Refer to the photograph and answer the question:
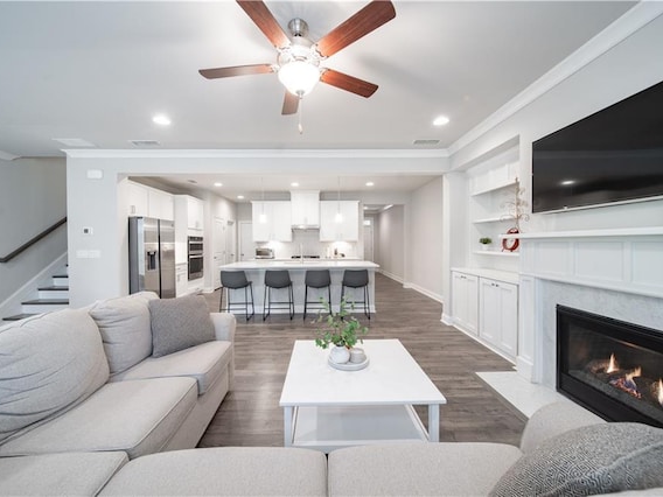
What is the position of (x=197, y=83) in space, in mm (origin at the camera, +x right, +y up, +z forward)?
(-1177, 1452, 2563)

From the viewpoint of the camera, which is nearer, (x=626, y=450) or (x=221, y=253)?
(x=626, y=450)

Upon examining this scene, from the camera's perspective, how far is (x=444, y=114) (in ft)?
10.7

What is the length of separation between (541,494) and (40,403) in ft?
6.05

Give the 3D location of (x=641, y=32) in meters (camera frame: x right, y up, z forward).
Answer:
(1.89, 1.32, 1.81)

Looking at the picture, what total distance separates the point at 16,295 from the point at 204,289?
11.3 ft

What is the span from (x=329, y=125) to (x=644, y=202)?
2.83 meters

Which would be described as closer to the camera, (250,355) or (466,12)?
(466,12)

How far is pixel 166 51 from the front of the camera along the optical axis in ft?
7.00

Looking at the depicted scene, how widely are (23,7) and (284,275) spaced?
383 centimetres

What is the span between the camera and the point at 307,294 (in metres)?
5.30

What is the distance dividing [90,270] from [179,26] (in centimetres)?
398

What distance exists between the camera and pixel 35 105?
9.58 ft

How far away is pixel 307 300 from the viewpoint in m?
5.33

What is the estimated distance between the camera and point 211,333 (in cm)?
234

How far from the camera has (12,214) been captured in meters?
4.43

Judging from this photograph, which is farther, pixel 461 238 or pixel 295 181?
pixel 295 181

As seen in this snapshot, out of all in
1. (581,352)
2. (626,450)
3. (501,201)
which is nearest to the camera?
(626,450)

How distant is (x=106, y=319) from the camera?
1843mm

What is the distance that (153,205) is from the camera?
5725mm

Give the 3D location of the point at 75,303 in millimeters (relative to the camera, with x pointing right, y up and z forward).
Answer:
(-3784, -818, 4280)

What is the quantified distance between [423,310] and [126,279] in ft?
16.4

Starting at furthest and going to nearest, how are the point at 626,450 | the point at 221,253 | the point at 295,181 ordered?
1. the point at 221,253
2. the point at 295,181
3. the point at 626,450
